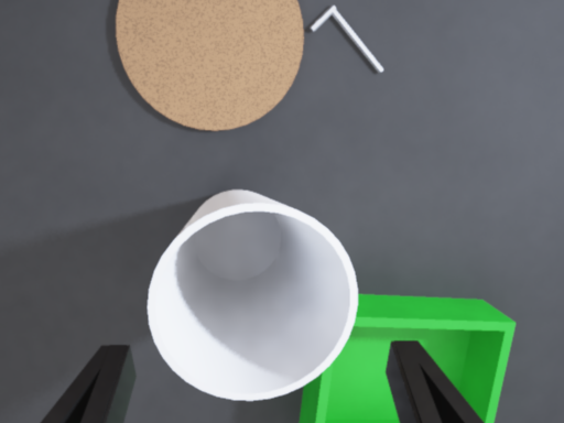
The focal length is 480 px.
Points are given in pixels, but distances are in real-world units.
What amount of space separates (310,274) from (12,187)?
0.174 m

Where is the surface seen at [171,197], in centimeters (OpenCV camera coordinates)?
(-6.6, -0.8, 28.6)

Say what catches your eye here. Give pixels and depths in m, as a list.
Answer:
- tray [366,386]: 0.330 m
- cup [251,297]: 0.277 m
- hex key [349,32]: 0.279 m
- coaster [209,38]: 0.267 m

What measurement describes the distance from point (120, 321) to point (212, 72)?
0.160 meters

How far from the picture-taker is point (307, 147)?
29.2 cm

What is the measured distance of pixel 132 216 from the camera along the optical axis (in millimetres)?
284

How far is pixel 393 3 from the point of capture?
28.3 centimetres

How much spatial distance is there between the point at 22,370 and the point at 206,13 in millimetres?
238

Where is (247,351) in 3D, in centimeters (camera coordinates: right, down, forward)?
(-1.7, 6.7, 22.9)

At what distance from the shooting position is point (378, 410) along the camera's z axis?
1.101 feet

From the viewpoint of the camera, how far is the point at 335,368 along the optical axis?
323 millimetres

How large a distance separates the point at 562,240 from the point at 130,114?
0.967 feet

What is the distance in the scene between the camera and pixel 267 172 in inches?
11.48

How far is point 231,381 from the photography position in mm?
206

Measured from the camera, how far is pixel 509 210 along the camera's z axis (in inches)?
12.70
